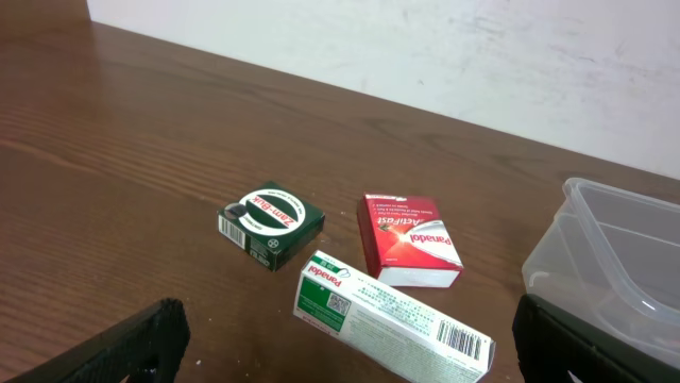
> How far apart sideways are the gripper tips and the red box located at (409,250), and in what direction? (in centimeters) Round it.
5 cm to the right
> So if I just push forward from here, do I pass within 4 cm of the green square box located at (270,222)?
No
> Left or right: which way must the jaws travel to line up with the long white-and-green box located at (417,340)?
Right
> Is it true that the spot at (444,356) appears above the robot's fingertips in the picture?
No
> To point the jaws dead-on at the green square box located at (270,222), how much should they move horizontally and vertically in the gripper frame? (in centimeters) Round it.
6 cm to the left; 7 cm down
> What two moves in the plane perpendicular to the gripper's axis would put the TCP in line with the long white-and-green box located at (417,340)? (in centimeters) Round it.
4 cm to the right; 9 cm down
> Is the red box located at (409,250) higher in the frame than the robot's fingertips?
Yes
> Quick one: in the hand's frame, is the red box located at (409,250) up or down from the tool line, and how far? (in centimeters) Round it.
9 cm down
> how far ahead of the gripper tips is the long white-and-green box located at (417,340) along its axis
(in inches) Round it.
3 in
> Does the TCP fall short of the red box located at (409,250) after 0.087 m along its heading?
Yes
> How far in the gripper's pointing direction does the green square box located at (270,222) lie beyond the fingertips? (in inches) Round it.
7 in
